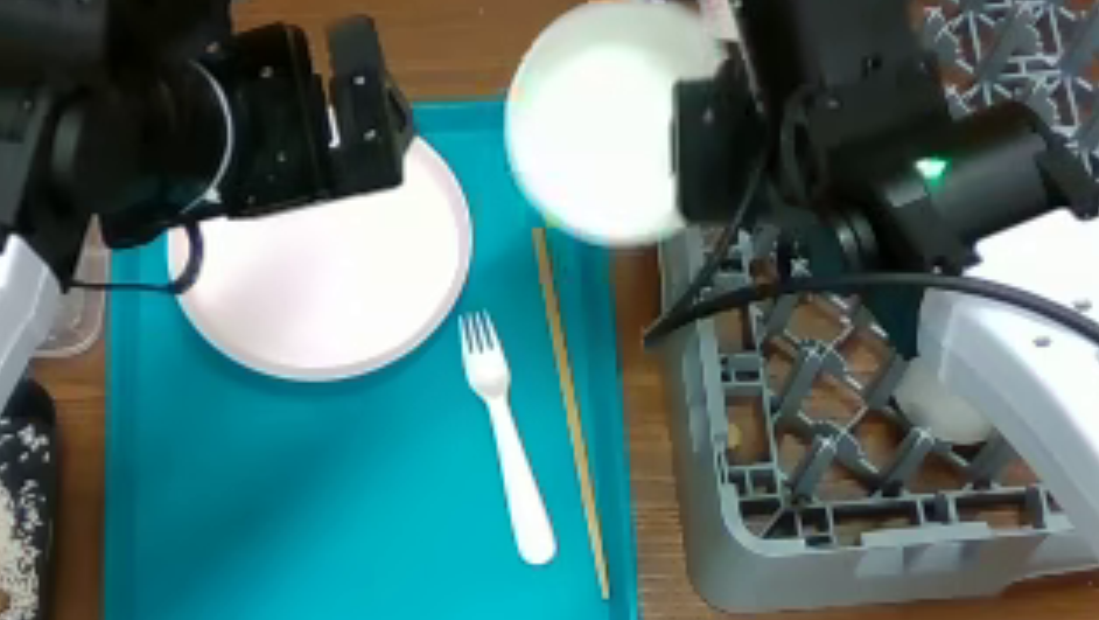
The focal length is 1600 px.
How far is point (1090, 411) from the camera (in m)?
0.49
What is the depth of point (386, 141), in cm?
61.0
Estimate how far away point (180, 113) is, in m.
0.56
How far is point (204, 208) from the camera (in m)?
0.62
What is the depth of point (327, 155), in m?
0.60
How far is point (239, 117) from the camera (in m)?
0.59
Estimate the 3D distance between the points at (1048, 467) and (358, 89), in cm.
28.6
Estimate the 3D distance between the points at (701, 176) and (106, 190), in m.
0.32
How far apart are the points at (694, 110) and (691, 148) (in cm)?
1.7
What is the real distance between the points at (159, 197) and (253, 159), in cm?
5.0
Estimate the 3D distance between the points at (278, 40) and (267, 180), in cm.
5.2
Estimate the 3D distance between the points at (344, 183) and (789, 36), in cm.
17.6
